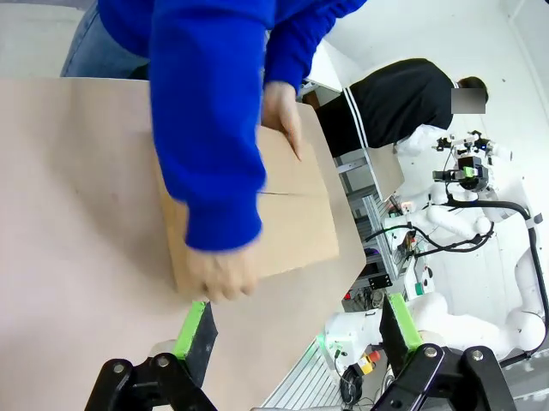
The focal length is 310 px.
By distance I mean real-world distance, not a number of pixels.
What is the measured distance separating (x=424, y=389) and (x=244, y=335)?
469 mm

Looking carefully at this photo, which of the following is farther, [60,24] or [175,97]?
[60,24]

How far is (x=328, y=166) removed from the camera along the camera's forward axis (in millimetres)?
1008

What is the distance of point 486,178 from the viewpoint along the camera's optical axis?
0.681 metres

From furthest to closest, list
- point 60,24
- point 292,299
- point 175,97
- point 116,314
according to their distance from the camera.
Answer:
point 60,24 → point 292,299 → point 116,314 → point 175,97

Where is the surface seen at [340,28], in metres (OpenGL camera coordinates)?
(0.539, 1.495, -2.226)

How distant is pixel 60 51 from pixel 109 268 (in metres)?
1.415

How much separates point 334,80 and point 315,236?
43.62 inches

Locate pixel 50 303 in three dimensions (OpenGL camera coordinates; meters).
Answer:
(-0.245, -0.102, -0.267)

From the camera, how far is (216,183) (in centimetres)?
29.8

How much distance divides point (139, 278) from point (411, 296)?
1.982 meters

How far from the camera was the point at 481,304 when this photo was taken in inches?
127.36

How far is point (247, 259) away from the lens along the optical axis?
0.371 metres

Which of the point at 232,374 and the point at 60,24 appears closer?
the point at 232,374

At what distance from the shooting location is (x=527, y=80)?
92.06 inches

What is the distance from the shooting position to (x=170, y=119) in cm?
27.8

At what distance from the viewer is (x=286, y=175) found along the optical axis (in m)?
0.550

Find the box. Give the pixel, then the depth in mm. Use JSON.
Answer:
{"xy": [296, 214], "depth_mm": 544}
